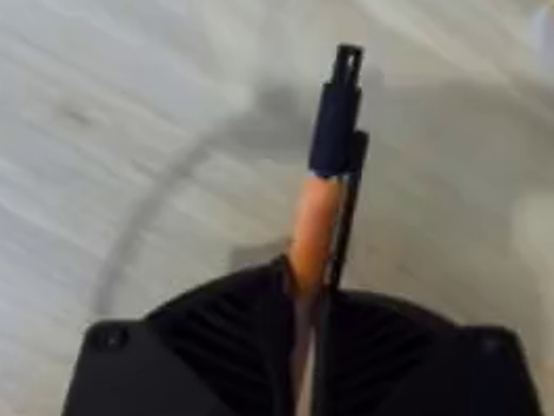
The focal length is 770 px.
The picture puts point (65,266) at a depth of 27 centimeters.
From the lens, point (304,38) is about 26 centimeters away.
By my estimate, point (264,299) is 18 centimeters from the camera.
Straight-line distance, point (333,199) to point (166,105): 10 centimeters.
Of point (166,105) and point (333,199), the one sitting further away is point (166,105).
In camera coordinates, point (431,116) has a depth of 26 centimeters.
